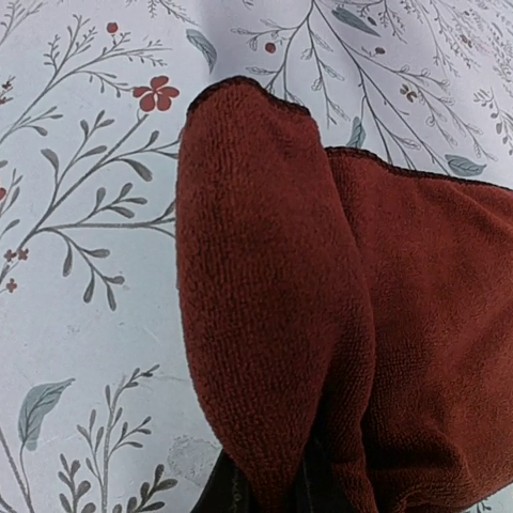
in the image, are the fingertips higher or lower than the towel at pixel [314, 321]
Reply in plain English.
In the image, the fingertips appear lower than the towel at pixel [314, 321].

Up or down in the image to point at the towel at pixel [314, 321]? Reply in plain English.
From the wrist cam's viewpoint, getting the tool on the towel at pixel [314, 321] means going up.

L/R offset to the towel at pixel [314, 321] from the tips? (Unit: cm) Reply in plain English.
The left/right displacement of the towel at pixel [314, 321] relative to the tool tip is 1.0 centimetres to the right.

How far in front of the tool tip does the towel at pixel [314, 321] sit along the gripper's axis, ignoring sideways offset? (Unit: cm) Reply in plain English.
For the fingertips to be even with the towel at pixel [314, 321], the arm must advance 0.7 centimetres.

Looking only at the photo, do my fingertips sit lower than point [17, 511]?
No.

